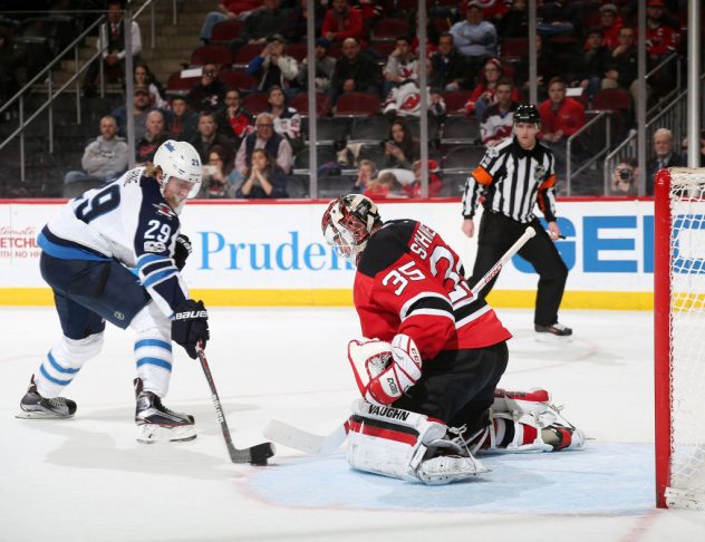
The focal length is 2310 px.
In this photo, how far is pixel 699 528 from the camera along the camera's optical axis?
5.72 meters

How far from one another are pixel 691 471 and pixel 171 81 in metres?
12.5

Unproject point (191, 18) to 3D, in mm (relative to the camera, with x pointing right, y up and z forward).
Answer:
(-1377, 2159, 19776)

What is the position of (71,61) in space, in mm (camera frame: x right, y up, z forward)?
(-2209, 1647, 18220)

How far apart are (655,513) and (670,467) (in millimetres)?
144

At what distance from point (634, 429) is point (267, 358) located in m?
4.09

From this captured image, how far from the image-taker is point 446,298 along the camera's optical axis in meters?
6.51

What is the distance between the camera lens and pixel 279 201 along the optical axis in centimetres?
1664

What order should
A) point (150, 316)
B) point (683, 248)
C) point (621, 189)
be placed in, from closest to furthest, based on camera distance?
point (150, 316) < point (683, 248) < point (621, 189)

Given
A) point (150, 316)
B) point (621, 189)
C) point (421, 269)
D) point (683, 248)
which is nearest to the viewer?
point (421, 269)

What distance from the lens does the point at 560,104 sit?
16.5 meters

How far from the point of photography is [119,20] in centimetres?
1753

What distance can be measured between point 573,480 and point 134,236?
2035 mm

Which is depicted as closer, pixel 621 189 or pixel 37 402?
pixel 37 402

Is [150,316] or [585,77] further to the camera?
[585,77]

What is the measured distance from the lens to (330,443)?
23.9 feet

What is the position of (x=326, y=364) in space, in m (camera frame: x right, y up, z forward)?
(-0.13, -0.47, 11.67)

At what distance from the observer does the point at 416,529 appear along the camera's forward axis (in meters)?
5.80

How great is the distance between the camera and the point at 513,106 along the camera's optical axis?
16.8 metres

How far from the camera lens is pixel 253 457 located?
7299 mm

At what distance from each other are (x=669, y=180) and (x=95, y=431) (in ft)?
10.6

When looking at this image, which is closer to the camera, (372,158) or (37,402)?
(37,402)

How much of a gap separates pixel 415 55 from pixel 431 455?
10858 millimetres
